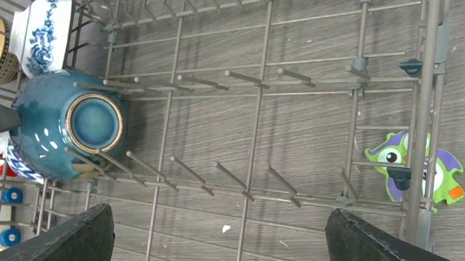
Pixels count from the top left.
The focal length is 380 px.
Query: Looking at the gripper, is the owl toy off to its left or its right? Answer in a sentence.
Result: Relative to the end effector, the owl toy falls on the right.
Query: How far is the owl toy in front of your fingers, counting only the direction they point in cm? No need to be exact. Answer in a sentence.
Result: Along the tool axis, the owl toy sits beyond the tool tip by 12 cm.
